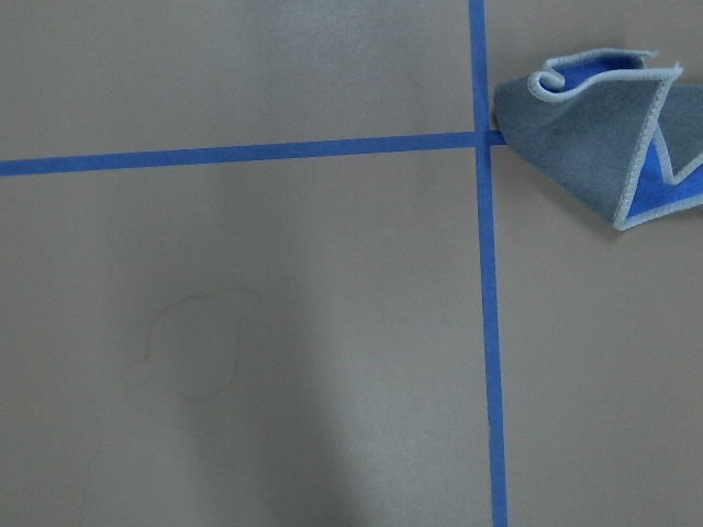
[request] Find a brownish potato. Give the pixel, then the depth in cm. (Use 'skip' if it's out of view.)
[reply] skip
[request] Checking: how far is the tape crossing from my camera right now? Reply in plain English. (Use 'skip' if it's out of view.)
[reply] The camera sees the tape crossing at a depth of 33.4 cm.
